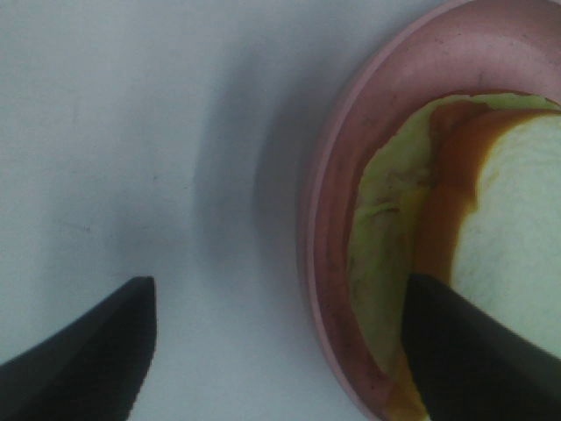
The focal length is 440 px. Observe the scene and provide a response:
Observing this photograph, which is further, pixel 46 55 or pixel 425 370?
pixel 46 55

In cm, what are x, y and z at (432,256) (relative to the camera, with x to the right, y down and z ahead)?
(5.7, 2.4, 16.5)

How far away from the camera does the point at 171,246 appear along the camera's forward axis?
0.174 m

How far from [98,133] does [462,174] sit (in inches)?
5.27

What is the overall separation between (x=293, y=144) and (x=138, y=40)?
7.2 cm

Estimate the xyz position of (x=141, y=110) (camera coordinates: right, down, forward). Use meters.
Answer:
(-0.052, -0.031, 0.164)

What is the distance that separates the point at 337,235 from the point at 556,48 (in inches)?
5.66

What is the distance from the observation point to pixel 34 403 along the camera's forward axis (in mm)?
63

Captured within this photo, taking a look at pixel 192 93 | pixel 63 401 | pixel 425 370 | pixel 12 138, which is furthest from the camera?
pixel 192 93

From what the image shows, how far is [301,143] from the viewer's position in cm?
19.0

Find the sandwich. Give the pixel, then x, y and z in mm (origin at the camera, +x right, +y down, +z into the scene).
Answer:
[517, 228], at (93, 14, 173)

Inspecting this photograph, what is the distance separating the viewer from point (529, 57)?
21.4 centimetres

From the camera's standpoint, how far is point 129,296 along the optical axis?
0.101m

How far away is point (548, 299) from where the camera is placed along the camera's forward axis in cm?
18.7

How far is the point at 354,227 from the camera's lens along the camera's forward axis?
18.4 centimetres

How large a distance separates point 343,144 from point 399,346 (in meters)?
0.086

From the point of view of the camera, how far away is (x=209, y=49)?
0.171 meters

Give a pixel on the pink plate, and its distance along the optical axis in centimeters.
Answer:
[351, 132], 18.4 centimeters
